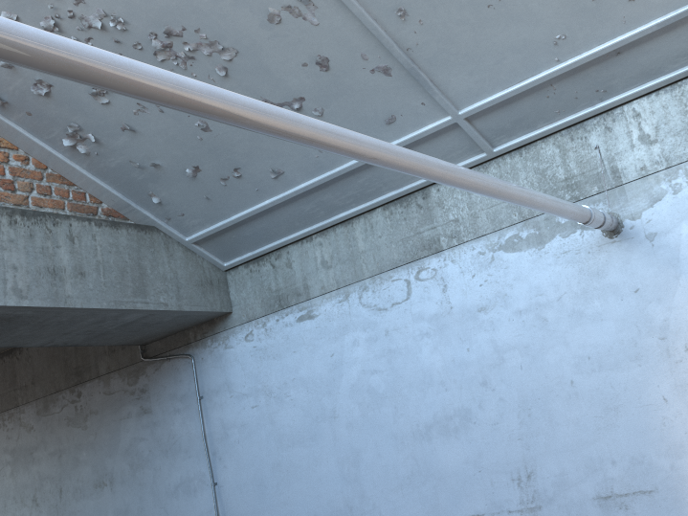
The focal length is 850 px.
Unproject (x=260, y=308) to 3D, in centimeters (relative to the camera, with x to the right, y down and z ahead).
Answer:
(-66, 40, 672)

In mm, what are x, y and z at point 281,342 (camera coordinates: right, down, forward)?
(-479, 648, 6568)

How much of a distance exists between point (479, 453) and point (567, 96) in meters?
2.32

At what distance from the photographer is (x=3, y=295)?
5.31 meters

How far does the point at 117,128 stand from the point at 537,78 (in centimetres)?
274

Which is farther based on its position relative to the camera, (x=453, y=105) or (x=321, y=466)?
(x=321, y=466)

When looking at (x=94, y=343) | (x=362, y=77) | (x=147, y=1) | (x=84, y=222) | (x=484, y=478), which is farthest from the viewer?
(x=94, y=343)

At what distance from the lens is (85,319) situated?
6088mm

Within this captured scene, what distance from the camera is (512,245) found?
5.46 meters

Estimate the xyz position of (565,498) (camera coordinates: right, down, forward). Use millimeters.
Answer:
(1336, 1451, 5138)

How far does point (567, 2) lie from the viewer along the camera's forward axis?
4.52 metres

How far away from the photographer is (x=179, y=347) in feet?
23.8

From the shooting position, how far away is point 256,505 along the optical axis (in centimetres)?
660

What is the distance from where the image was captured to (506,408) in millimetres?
5405

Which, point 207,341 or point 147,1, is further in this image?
point 207,341

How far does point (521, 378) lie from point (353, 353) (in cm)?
132

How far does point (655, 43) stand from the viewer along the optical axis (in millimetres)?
4704

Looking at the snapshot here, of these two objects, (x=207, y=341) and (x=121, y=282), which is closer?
(x=121, y=282)

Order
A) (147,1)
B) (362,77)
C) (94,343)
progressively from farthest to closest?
1. (94,343)
2. (362,77)
3. (147,1)

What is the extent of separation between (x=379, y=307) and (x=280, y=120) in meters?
3.57

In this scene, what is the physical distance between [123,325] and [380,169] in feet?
7.77

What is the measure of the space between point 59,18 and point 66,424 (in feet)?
14.6

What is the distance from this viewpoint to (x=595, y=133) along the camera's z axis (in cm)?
518
